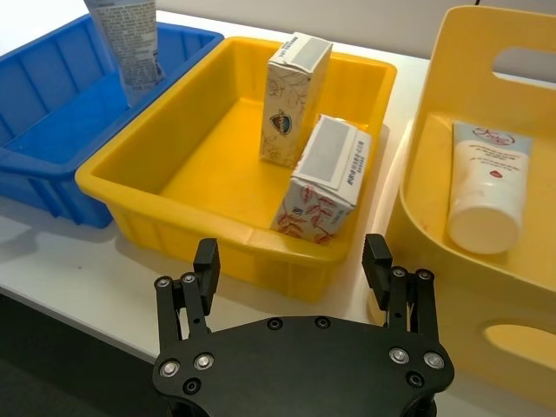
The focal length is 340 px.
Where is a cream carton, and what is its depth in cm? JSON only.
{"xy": [298, 65], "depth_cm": 23.8}
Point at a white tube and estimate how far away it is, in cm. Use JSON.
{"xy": [491, 158], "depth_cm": 27.9}
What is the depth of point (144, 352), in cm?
21.4
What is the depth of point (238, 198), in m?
0.291
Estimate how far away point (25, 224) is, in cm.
27.3
